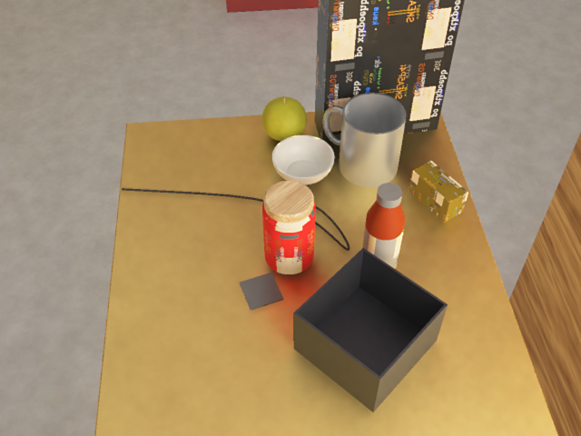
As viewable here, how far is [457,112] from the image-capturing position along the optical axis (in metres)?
2.547

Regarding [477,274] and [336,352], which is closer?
[336,352]

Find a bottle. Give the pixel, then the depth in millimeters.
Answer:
[385,224], 824 millimeters

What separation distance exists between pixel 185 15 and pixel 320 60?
2142 mm

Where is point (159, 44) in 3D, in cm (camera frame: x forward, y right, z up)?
(283.7, -55.1, 72.6)

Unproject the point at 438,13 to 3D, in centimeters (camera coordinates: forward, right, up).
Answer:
(93.9, 20.6, 28.5)

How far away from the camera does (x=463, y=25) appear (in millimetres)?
2920

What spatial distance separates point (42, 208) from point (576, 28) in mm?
2291

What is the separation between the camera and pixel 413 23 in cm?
94.3

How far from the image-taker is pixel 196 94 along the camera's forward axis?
2620 millimetres

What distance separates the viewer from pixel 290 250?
0.873m

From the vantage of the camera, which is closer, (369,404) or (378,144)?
(369,404)

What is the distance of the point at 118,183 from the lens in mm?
2312

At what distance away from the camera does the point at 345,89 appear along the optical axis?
1.008 m

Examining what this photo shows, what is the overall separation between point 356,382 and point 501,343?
206 mm

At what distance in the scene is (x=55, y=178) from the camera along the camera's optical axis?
2327 millimetres

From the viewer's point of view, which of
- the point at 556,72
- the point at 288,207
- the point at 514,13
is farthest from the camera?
the point at 514,13

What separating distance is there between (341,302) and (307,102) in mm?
1792
